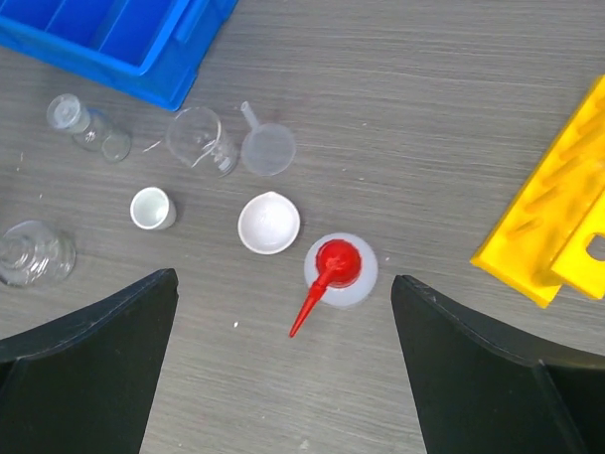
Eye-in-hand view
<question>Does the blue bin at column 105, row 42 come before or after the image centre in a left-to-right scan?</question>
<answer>Before</answer>
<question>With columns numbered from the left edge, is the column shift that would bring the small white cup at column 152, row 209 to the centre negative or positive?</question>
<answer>Positive</answer>
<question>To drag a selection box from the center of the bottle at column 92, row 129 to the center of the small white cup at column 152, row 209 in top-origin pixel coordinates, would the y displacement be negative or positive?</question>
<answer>Positive</answer>
